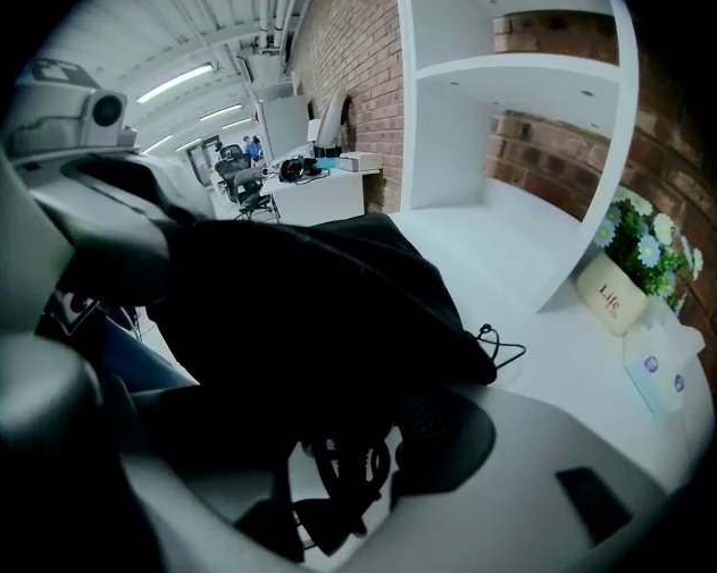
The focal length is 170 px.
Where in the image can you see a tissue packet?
(657, 377)

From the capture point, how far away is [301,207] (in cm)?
75.7

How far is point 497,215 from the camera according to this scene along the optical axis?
0.30 metres

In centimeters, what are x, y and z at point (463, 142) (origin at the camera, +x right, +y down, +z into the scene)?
(20.7, -28.5, 24.6)

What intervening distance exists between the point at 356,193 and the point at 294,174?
0.33 meters

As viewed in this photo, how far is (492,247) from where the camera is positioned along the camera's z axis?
0.23 meters

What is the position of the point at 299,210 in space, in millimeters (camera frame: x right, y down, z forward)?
(-286, -368, 764)

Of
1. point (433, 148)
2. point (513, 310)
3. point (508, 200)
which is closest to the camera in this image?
point (513, 310)

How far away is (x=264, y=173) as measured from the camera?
105.0 cm

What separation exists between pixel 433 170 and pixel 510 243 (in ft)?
0.63

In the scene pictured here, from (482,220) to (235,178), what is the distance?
248.2 centimetres

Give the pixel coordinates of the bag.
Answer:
[303,304]

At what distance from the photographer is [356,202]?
0.87 metres

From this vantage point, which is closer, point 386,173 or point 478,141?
point 478,141

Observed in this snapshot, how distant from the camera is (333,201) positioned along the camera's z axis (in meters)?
0.81

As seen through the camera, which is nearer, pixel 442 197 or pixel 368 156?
pixel 442 197

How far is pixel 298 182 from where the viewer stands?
2.326 ft

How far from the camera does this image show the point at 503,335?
14.1 centimetres

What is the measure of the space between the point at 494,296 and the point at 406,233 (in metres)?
0.16

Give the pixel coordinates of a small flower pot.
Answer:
(615, 295)
